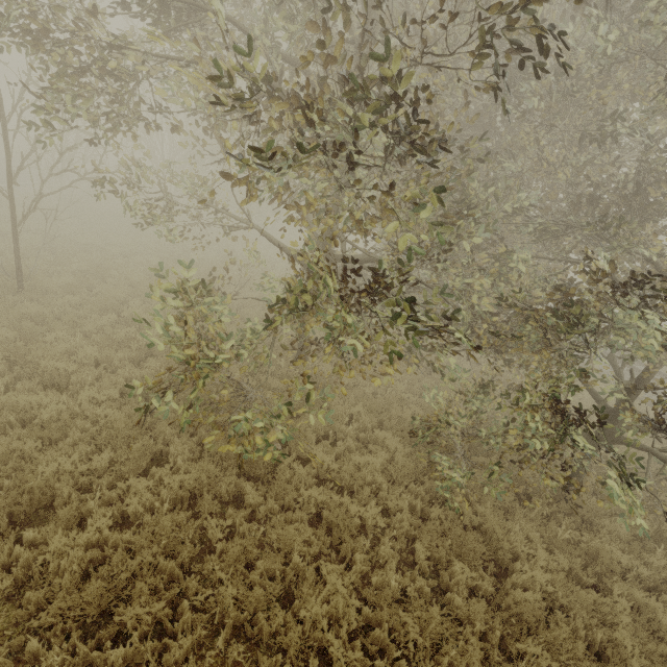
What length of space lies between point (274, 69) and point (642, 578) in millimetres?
11545

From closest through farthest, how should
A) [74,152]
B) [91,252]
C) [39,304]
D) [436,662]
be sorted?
[436,662] < [39,304] < [91,252] < [74,152]

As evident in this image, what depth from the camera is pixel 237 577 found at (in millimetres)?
4590

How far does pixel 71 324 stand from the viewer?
8.64m

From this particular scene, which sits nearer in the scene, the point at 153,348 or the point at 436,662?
the point at 436,662

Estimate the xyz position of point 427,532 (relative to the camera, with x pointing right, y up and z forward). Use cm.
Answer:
(169, -357, 599)

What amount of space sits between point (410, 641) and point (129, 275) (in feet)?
45.7

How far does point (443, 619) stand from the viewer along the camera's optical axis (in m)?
4.73

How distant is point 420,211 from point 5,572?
6.66m

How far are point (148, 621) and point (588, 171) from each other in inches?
409

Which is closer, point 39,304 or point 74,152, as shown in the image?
point 39,304

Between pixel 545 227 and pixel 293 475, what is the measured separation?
7.45 meters

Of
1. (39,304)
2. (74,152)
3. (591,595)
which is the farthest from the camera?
(74,152)

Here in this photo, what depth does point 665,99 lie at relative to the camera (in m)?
4.31

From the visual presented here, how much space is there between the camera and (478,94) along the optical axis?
773 centimetres

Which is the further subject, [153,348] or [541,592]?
[153,348]

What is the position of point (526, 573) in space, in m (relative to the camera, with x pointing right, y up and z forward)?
(3.16, -3.93, 5.46)

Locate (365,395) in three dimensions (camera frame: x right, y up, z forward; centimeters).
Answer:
(91, -177, 953)

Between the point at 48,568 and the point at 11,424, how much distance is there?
10.4 feet

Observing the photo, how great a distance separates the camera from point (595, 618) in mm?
5078

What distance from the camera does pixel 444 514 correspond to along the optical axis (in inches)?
255

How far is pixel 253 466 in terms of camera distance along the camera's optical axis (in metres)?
6.34

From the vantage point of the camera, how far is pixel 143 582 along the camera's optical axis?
415 centimetres
